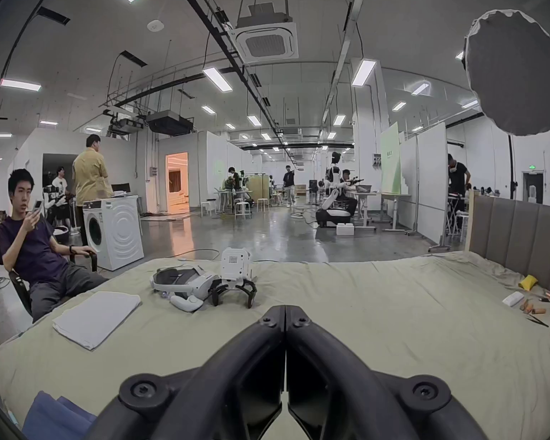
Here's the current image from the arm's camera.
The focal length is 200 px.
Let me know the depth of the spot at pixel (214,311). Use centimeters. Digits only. 59.8
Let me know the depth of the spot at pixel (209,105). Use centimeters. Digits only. 644.9
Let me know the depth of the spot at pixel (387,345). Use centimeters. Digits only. 39.1
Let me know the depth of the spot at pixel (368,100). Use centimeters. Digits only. 502.7
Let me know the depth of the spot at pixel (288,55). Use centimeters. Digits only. 277.1
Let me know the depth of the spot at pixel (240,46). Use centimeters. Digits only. 246.9
